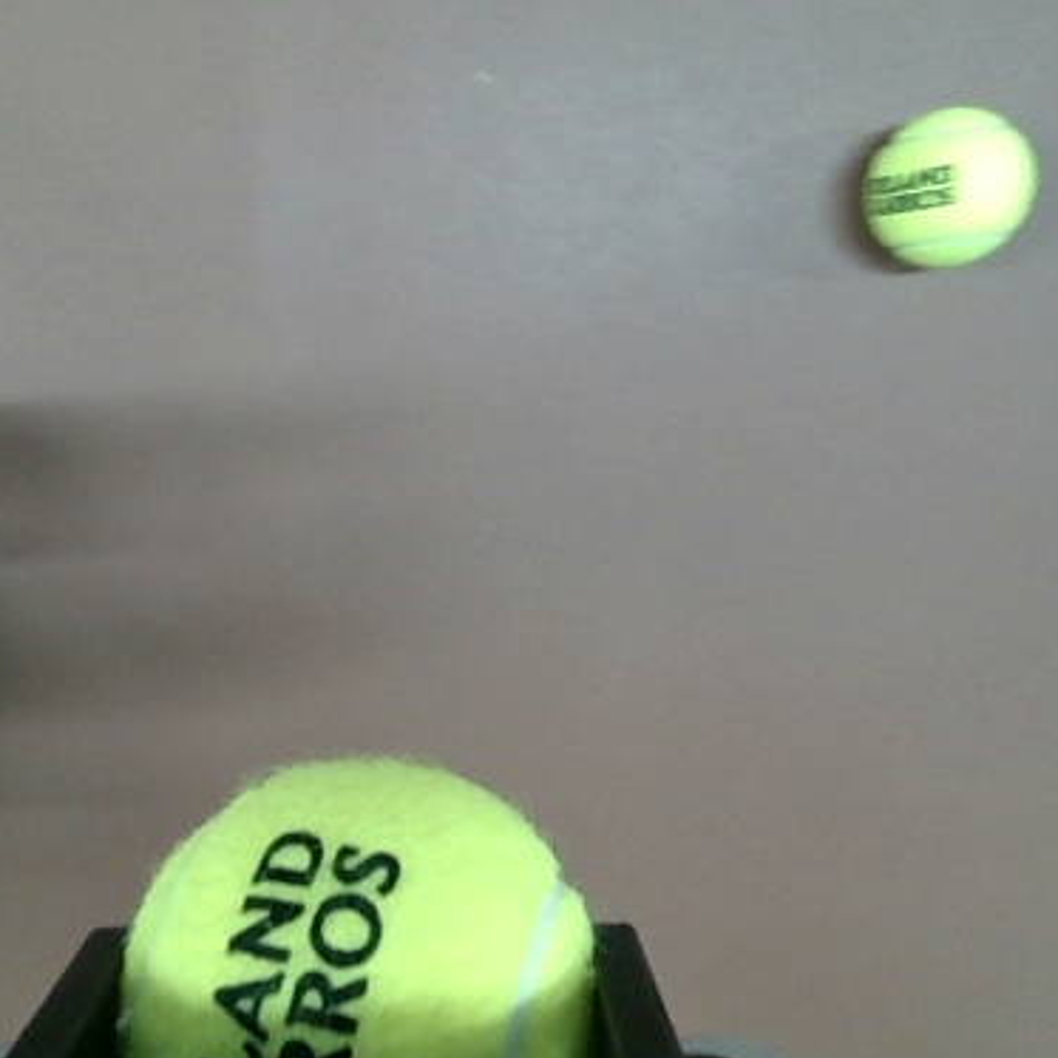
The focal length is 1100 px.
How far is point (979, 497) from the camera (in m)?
0.568
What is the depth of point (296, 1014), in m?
0.118
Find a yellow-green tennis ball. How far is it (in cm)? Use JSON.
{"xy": [954, 180], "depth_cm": 47.1}
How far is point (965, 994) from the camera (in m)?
0.643
